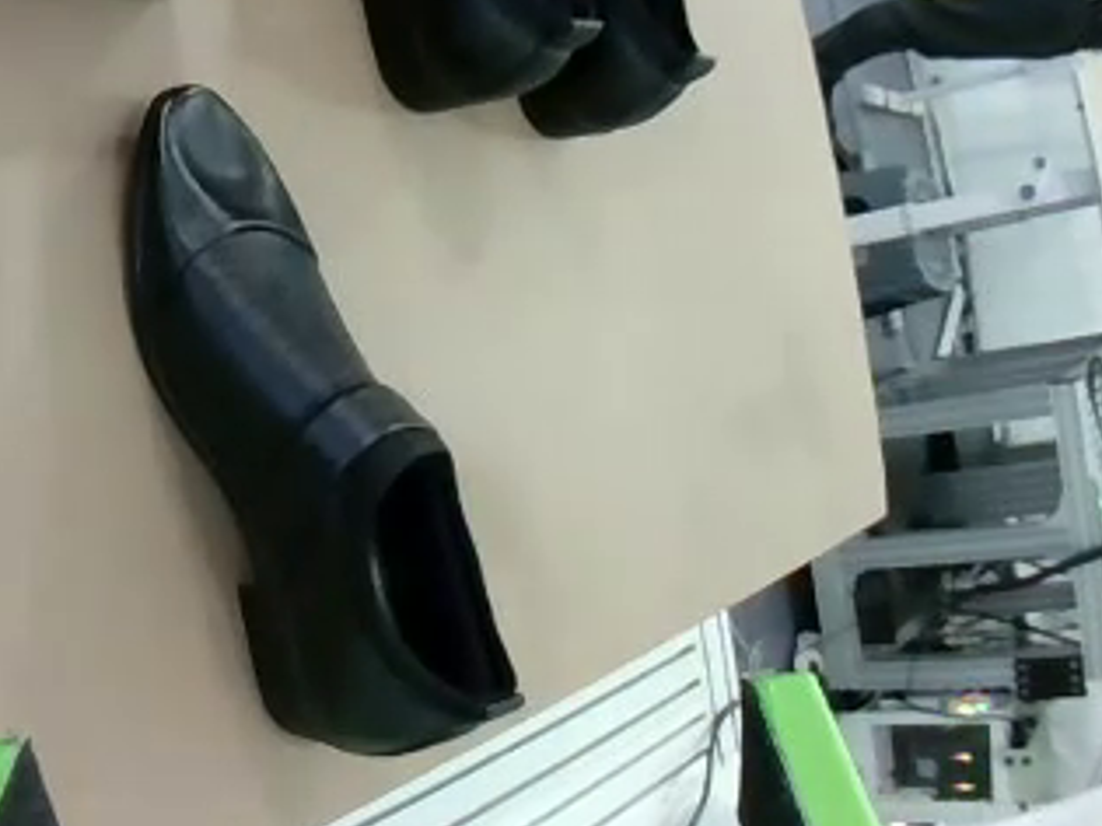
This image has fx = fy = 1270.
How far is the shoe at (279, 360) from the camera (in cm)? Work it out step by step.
Physical span ~ 26.9 cm
Edges: (182, 88), (417, 747)
Span in pixels = sqrt((417 - 182)**2 + (747 - 88)**2) = 700 px
Depth = focal length * physical span / span in pixels = 1270 * 26.9 / 700 = 48.8 cm
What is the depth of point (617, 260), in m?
0.743
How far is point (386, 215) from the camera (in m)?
0.603
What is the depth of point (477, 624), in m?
0.491
